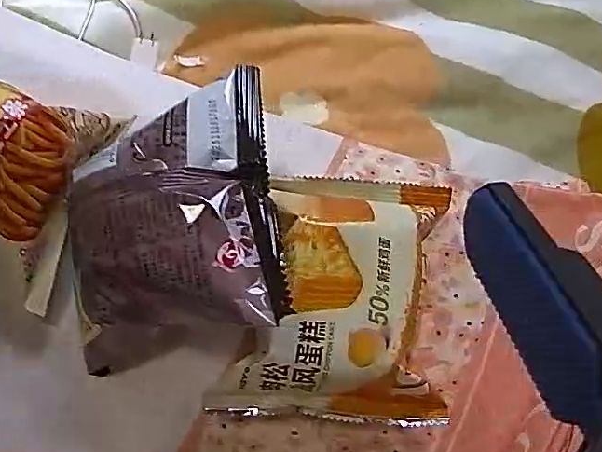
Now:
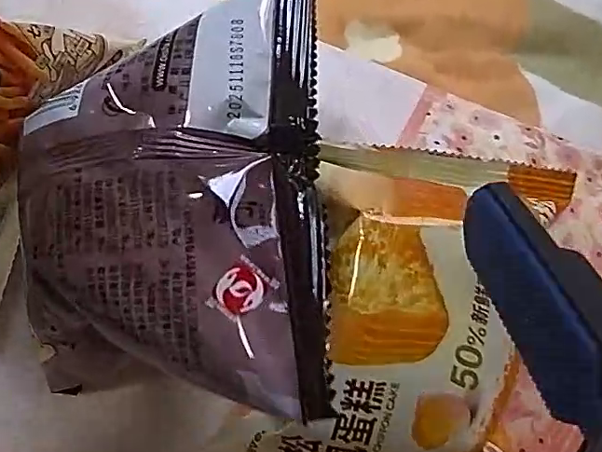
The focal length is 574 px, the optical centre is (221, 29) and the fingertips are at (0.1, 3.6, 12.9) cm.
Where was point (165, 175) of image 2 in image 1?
[179, 195]
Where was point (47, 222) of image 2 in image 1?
[102, 231]
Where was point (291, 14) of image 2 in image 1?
[245, 95]
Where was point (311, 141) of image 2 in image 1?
[265, 172]
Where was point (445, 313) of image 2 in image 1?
[359, 276]
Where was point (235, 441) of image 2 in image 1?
[231, 379]
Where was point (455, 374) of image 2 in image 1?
[371, 315]
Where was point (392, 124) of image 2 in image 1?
[321, 165]
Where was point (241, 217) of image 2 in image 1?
[227, 216]
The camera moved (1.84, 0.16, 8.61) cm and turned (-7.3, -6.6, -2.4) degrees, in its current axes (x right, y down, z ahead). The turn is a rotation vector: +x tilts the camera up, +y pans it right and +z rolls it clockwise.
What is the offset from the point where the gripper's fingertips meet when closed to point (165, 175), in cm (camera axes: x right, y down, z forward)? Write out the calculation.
Same point in image 1: (179, 195)
Lens distortion: small
With the camera's turn undone = (179, 195) rotated by (7.3, 6.6, 2.4) degrees = (240, 117)
Shift in x = 240 - 165 = 75 px
Pixels from centre = 240 - 221 = 19 px
Depth = (focal length · move right - pixels from centre · move ahead) / shift = (574 · 1.84 - 19 · 8.61) / 75 = (1056.16 - 163.59) / 75 = 892.57 / 75 = 11.9 cm
Right of the camera = (x - centre x) · depth / focal length = (165 - 221) · 11.9 / 574 = -1.2 cm
Down from the camera = (y - centre y) · depth / focal length = (175 - 29) · 11.9 / 574 = 3.0 cm
Offset = (right, down, depth) - fingertips = (-1.2, 3.0, 11.9) - (0.1, 3.6, 12.9) = (-1.3, -0.6, -1.0) cm
Between the fingers? yes
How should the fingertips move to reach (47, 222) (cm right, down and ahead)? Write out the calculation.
Same point in image 1: (102, 231)
Lens distortion: noticeable, but triangulation still works here
With the camera's turn undone = (102, 231) rotated by (7.3, 6.6, 2.4) degrees = (166, 146)
Shift in x = 166 - 47 = 119 px
Pixels from centre = 166 - 221 = -55 px
Depth = (focal length · move right - pixels from centre · move ahead) / shift = (574 · 1.84 - (-55) · 8.61) / 119 = (1056.16 - (-473.55)) / 119 = 1529.71 / 119 = 12.9 cm
Right of the camera ≈ -4.2 cm
Down from the camera ≈ 4.7 cm
Offset = (right, down, depth) - fingertips = (-4.2, 4.7, 12.9) - (0.1, 3.6, 12.9) = (-4.3, 1.1, 0.0) cm
Between the fingers? maybe
